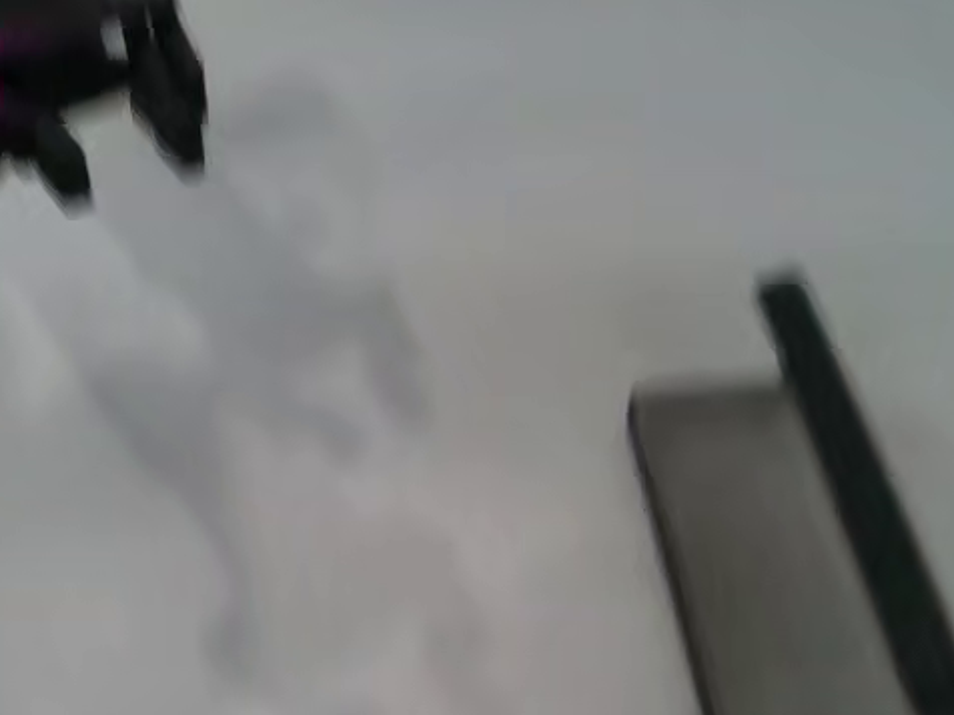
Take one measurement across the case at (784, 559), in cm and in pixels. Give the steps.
True size ≈ 8.5 cm
Edges: (675, 606), (900, 511)
Apparent size = sqrt((900 - 675)^2 + (606 - 511)^2) = 244 px
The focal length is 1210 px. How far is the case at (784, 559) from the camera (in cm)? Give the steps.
Depth = focal length * true size / apparent size = 1210 * 8.5 / 244 = 42.2 cm
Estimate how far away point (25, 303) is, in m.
0.54
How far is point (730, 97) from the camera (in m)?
0.62
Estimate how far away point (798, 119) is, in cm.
60.1
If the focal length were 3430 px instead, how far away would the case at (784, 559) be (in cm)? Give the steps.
Depth = focal length * true size / apparent size = 3430 * 8.5 / 244 = 119.5 cm
